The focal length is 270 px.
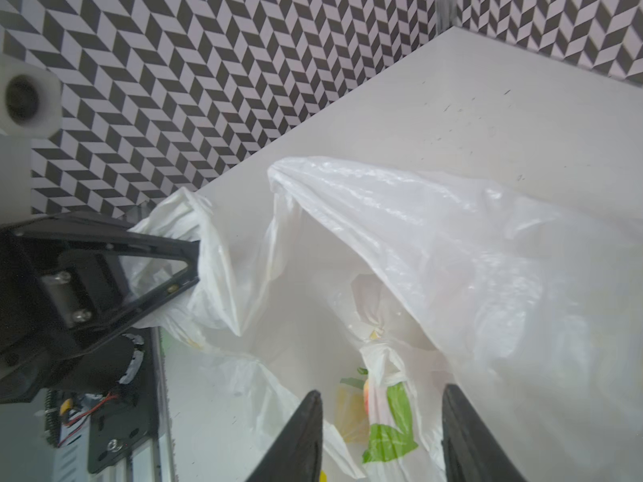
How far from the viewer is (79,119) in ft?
1.532

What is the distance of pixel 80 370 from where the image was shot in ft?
1.052

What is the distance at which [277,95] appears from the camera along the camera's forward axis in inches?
21.59

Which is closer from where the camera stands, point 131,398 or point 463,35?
point 131,398

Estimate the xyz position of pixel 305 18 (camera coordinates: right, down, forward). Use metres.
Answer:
(-0.023, -0.364, 0.490)

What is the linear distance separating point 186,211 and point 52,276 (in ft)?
0.221

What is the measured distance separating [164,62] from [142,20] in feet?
0.156

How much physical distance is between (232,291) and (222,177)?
0.432 meters

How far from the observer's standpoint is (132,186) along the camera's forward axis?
550mm

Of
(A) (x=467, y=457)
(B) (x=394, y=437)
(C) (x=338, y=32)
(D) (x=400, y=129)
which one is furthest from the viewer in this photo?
(C) (x=338, y=32)

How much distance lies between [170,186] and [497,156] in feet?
1.883

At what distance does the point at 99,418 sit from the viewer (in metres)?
0.347

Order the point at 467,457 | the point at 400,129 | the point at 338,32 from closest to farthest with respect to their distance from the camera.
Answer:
the point at 467,457, the point at 400,129, the point at 338,32

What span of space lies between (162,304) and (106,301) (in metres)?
0.027

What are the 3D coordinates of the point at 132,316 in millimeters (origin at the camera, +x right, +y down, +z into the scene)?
(-108, 42, 177)

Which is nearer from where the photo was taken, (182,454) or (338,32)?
(182,454)

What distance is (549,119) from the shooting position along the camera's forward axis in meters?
0.331

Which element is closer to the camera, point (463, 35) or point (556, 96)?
point (556, 96)

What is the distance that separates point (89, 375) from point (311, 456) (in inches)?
14.03

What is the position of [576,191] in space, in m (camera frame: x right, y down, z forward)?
(0.291, -0.054, 0.265)

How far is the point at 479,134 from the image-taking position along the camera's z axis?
362mm

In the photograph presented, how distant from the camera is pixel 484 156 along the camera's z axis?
0.338m

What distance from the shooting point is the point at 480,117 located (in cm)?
38.0
